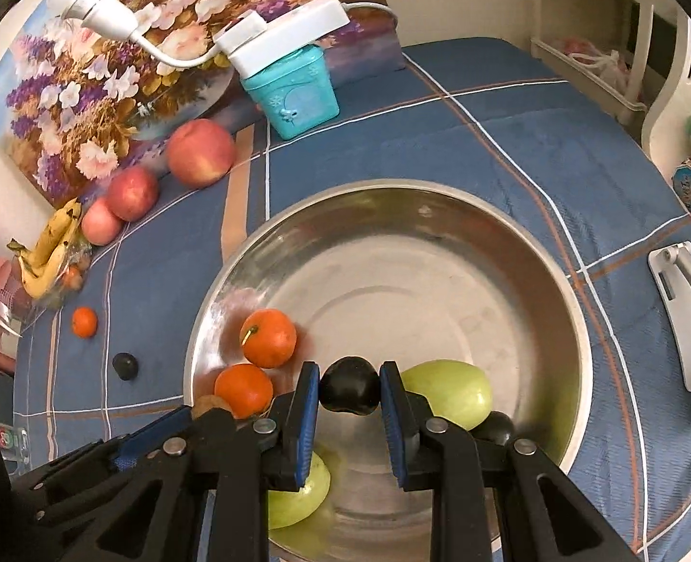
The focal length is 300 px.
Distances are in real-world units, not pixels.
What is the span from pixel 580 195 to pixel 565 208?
0.030 meters

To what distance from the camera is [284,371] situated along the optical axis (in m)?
0.177

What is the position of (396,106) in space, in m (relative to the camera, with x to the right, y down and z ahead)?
(0.051, -0.175, 0.256)

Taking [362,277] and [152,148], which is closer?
[362,277]

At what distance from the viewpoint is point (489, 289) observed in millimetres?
158

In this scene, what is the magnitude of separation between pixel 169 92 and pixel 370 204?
0.988 ft

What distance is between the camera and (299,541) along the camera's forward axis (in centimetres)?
10.9

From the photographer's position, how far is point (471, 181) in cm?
19.0

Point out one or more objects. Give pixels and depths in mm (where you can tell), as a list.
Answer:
- oranges [268,337]: 161 mm
- pale green fruit [448,392]: 115 mm
- bowl [395,190]: 174 mm
- brown fruit [210,403]

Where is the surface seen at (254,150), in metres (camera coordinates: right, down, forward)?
(-0.098, -0.142, 0.287)

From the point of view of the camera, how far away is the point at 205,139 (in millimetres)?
244

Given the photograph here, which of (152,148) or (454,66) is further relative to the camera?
(152,148)

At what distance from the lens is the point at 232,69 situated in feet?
0.851

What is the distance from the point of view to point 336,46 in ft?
0.853

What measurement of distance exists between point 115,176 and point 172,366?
319 millimetres

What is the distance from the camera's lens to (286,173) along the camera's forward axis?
0.800 feet

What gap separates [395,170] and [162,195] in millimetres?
293

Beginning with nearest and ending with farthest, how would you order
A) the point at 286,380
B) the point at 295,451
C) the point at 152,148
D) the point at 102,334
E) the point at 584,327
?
1. the point at 295,451
2. the point at 584,327
3. the point at 286,380
4. the point at 102,334
5. the point at 152,148
